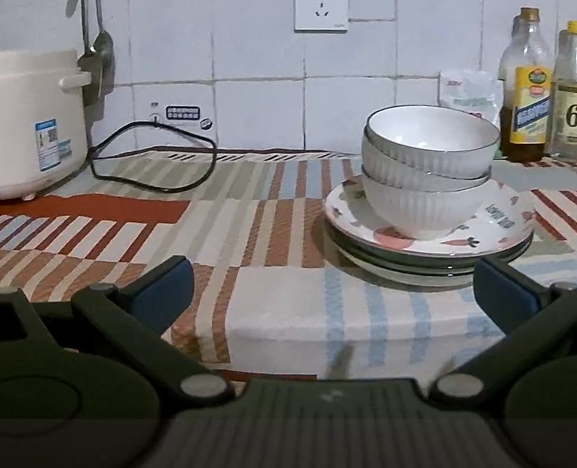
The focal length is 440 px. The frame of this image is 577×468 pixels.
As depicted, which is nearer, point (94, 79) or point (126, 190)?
point (126, 190)

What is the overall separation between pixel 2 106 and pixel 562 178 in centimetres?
81.1

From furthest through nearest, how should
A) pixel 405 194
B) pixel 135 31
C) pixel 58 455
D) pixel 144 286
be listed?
pixel 135 31, pixel 405 194, pixel 144 286, pixel 58 455

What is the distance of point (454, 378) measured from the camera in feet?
0.214

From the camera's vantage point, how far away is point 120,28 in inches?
26.10

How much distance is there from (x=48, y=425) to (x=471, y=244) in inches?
15.05

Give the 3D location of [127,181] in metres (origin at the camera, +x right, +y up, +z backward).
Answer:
(-0.235, 0.070, -0.606)

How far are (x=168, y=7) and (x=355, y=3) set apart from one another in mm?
316

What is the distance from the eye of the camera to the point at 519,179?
585mm

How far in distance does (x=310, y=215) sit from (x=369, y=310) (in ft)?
0.621

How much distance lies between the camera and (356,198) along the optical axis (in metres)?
0.454

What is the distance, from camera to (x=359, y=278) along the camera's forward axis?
384 mm

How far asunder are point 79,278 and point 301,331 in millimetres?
218

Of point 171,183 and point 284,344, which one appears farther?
point 171,183

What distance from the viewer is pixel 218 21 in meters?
0.651

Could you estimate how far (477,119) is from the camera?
1.239 feet

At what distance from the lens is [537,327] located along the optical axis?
78mm

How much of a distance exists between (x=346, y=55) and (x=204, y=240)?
1.333 ft

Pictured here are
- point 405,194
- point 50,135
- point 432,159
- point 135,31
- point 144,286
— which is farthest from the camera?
point 135,31

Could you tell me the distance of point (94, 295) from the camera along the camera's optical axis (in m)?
0.098

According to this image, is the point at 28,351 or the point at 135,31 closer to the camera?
the point at 28,351

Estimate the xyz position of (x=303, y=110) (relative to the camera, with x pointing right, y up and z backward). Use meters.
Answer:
(0.023, 0.206, -0.712)

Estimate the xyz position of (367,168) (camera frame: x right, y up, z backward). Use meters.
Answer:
(0.069, 0.057, -0.373)
